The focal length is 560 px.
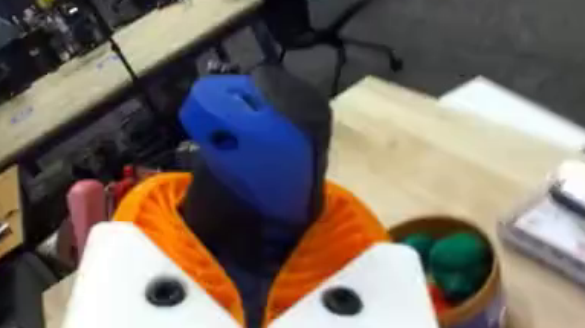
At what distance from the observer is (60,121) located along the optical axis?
8.256ft

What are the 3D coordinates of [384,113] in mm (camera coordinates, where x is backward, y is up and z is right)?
(-1056, 95, 168)

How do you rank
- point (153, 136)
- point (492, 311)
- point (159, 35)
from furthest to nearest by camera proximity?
1. point (153, 136)
2. point (159, 35)
3. point (492, 311)

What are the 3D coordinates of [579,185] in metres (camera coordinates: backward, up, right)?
(-0.673, -0.023, 0.324)

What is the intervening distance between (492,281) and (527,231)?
14.5 centimetres

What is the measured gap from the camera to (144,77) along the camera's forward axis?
2.605m

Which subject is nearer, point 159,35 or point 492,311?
point 492,311

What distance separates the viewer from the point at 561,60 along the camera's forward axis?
2.801 metres

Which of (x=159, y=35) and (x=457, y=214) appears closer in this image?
(x=457, y=214)

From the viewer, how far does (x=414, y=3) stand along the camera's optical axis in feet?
13.679

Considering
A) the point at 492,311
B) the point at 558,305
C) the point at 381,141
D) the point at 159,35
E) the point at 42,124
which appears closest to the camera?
the point at 492,311

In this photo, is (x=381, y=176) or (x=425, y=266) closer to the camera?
(x=425, y=266)

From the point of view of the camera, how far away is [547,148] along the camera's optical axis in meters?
0.805

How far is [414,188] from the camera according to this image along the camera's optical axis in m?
0.853

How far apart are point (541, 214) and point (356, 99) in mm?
536

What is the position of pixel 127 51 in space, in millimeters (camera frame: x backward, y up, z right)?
(-3019, 631, -920)

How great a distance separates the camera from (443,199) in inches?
31.87

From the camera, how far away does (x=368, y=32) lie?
4.097 meters

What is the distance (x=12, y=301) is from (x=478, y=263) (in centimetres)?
171.6

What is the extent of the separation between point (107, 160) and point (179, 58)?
1.198 meters

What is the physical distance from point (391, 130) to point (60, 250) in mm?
824

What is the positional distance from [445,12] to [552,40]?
96.4 cm

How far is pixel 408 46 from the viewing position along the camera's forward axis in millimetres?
3637
